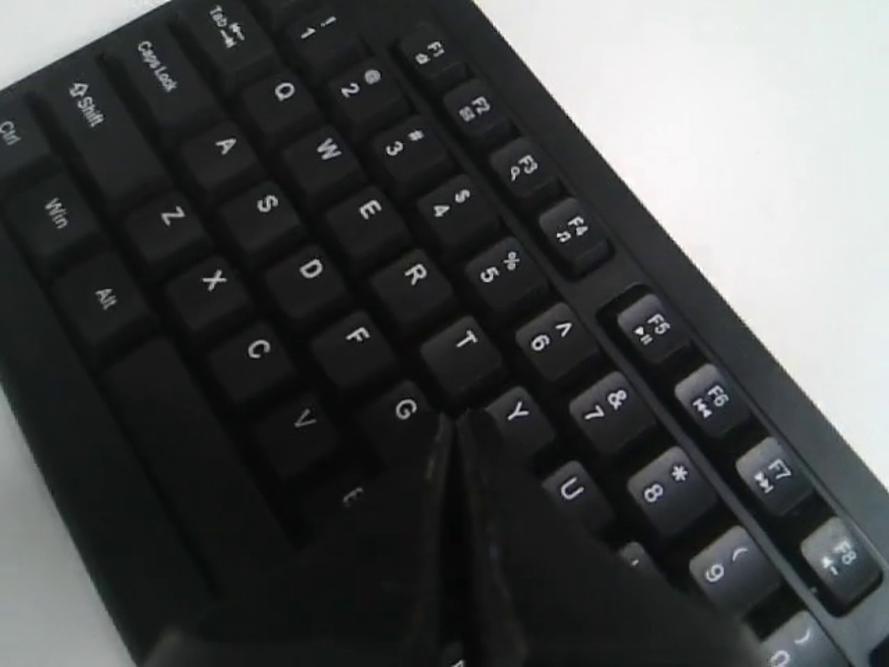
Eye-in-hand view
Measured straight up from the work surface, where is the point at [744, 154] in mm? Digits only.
0

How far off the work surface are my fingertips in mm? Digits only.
40

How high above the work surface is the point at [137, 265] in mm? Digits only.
18

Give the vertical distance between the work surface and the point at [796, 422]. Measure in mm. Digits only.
19

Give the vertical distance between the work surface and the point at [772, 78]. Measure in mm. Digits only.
0

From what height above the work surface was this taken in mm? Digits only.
165

